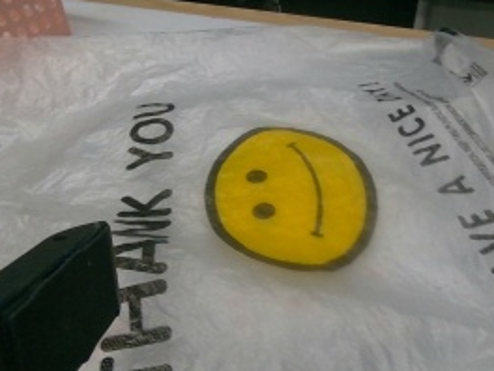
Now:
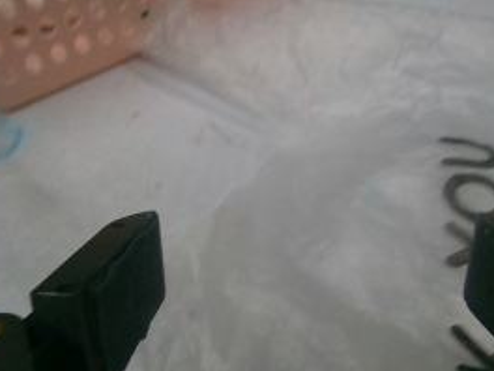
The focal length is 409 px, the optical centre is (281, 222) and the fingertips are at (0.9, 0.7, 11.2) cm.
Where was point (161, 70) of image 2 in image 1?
out of view
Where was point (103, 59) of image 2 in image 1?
out of view
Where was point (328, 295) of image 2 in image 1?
[42, 201]
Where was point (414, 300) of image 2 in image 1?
[100, 190]
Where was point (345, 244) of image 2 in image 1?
[58, 173]
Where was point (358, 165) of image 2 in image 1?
[76, 132]
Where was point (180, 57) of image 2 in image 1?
out of view
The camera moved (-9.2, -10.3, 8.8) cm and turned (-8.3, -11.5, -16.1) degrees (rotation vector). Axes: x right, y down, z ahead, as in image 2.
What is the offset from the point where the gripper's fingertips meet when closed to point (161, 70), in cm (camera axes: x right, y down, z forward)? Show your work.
Match in image 1: out of view, so can't triangulate
Depth ≈ 26.1 cm
Right of the camera = (x - centre x) × depth / focal length = (161 - 281) × 26.1 / 409 = -7.7 cm
Down from the camera = (y - centre y) × depth / focal length = (70 - 222) × 26.1 / 409 = -9.7 cm
From the fingertips = (right, down, depth) - fingertips = (-7.7, -9.7, 26.1) - (0.9, 0.7, 11.2) = (-8.6, -10.4, 14.9) cm
Between the fingers? no
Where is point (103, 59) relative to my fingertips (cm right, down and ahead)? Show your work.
Match in image 1: out of view, so can't triangulate
Depth ≈ 25.3 cm
Right of the camera = (x - centre x) × depth / focal length = (103 - 281) × 25.3 / 409 = -11.0 cm
Down from the camera = (y - centre y) × depth / focal length = (59 - 222) × 25.3 / 409 = -10.1 cm
From the fingertips = (right, down, depth) - fingertips = (-11.0, -10.1, 25.3) - (0.9, 0.7, 11.2) = (-11.9, -10.8, 14.1) cm
Between the fingers? no
